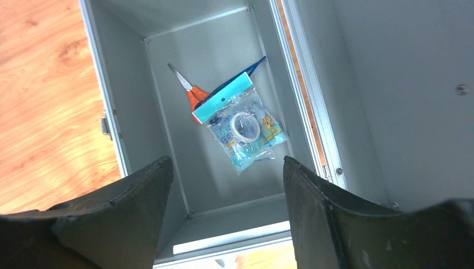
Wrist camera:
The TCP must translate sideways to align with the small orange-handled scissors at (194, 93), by 46 millimetres left.
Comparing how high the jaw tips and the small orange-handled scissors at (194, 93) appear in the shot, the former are lower.
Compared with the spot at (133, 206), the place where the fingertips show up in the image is higher.
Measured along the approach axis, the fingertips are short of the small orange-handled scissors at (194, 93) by 154 millimetres.
